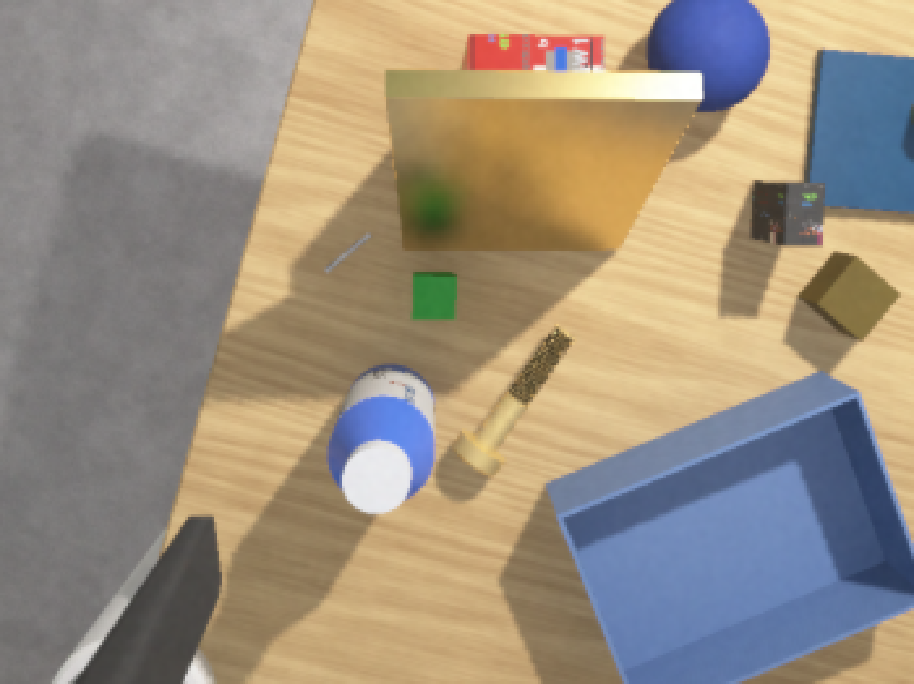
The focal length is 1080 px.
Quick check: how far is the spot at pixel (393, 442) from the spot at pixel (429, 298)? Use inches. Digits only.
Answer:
4.6
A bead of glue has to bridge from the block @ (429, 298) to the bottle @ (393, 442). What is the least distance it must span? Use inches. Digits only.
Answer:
1.2
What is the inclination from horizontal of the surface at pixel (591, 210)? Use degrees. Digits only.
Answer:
69
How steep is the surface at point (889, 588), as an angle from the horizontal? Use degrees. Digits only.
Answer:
90
